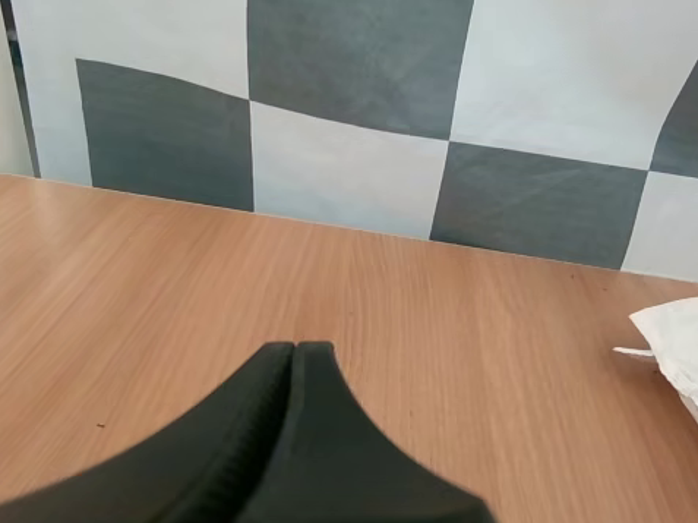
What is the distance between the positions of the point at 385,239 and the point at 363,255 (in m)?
0.033

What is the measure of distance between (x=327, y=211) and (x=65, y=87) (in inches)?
9.01

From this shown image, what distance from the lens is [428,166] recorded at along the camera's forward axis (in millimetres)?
438

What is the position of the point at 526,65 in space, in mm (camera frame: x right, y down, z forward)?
(127, -140, 401)

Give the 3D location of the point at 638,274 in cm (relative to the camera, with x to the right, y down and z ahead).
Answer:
(23.5, 1.1, 45.0)

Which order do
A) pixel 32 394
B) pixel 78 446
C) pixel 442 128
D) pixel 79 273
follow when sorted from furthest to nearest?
pixel 442 128
pixel 79 273
pixel 32 394
pixel 78 446

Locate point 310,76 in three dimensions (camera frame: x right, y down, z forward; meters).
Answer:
(-0.028, -0.136, 0.421)

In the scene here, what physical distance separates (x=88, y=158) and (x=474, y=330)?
0.349m

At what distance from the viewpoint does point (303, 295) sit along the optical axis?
38.3cm

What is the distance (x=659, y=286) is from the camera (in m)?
0.438

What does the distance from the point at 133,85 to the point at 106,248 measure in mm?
134

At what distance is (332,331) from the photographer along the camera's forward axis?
353 mm

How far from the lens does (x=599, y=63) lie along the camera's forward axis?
0.391 m

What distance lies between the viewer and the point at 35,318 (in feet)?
1.113

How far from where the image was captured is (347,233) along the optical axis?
0.456m

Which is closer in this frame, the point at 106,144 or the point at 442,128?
the point at 442,128

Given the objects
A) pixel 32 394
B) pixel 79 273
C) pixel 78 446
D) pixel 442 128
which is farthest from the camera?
pixel 442 128

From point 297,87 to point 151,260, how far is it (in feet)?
0.540

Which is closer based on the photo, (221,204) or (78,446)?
(78,446)

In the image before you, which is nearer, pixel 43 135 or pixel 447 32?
pixel 447 32

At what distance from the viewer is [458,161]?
433 mm

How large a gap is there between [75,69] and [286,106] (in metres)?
0.169

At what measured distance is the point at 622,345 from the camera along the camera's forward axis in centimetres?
37.0
